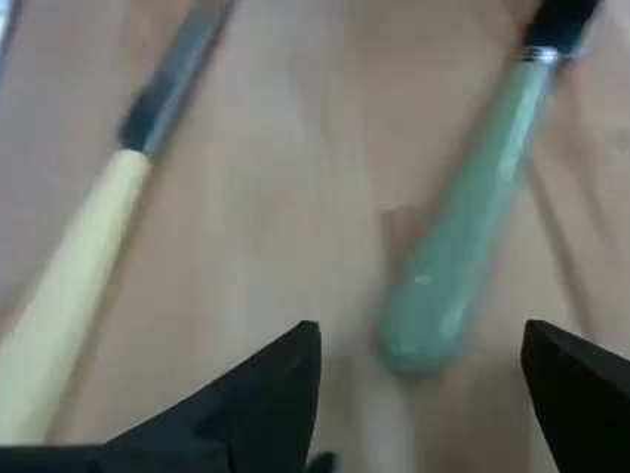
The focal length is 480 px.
* **left or right the yellow-handled knife seen at (58, 318):** Left.
* **measured depth of the yellow-handled knife seen at (58, 318):** 12.2 cm.
